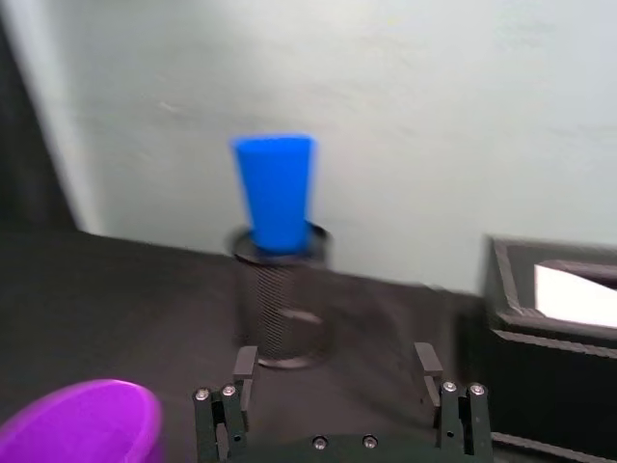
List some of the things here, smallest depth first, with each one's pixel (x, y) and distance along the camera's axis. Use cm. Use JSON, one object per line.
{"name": "purple cup", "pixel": [96, 421], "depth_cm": 18.4}
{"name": "black tissue box", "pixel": [550, 383], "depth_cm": 20.0}
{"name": "blue cup", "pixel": [275, 171], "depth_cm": 26.3}
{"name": "black mesh pen holder", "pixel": [282, 299], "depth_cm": 28.4}

